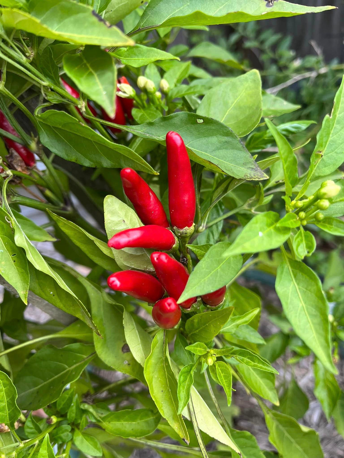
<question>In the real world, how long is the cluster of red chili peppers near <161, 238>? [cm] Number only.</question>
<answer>9.2</answer>
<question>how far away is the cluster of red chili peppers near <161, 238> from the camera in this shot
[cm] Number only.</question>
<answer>24.0</answer>
